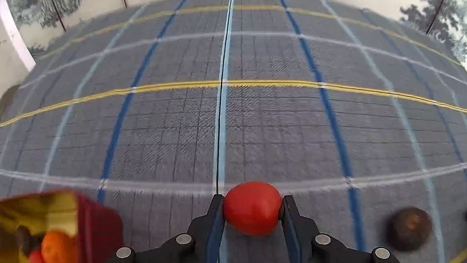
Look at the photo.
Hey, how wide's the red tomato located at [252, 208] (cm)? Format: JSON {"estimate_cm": 2.9}
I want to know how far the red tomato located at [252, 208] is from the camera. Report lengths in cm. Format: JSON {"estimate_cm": 9.6}
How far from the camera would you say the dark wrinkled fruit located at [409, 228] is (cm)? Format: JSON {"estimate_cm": 10.8}
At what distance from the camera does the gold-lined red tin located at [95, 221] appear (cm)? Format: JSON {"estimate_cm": 9.4}
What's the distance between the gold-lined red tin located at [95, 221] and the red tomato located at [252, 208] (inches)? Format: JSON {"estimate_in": 3.9}
